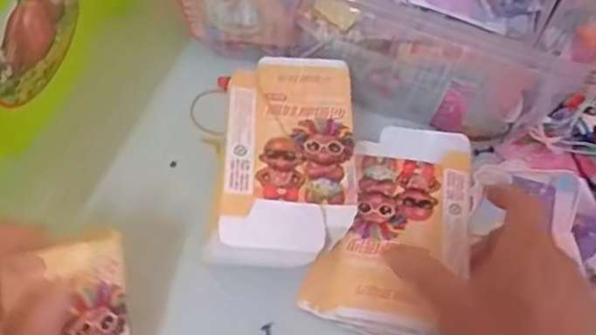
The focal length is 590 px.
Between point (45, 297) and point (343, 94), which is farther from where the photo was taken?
point (343, 94)

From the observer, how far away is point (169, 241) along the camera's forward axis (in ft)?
1.289

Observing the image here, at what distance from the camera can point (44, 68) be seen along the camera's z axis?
1.283 feet

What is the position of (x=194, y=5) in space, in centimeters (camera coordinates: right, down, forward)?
(-7.7, -12.1, 43.8)

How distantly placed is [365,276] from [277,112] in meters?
0.121

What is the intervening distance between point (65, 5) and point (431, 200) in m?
0.275

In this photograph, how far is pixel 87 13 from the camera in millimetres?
430

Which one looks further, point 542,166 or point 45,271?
point 542,166

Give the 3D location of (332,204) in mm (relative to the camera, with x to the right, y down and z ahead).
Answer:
(21, 23, 363)

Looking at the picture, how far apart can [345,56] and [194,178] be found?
139mm

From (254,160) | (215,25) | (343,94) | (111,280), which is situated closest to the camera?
(111,280)

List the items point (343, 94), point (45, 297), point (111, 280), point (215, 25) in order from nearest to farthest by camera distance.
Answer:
point (45, 297), point (111, 280), point (343, 94), point (215, 25)

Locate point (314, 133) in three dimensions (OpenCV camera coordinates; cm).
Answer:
(1.1, -2.2, 38.5)

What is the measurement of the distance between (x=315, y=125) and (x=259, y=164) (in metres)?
0.049

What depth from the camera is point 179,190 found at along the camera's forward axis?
0.415 m

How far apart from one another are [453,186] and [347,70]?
0.110m

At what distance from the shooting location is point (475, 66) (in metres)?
0.392

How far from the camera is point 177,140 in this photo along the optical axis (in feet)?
1.432

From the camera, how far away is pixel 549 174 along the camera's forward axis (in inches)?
17.45

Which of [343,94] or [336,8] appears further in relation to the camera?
[336,8]

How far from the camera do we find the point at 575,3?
0.519m

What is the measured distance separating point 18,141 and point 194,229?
0.439ft

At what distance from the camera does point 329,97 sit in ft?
1.327
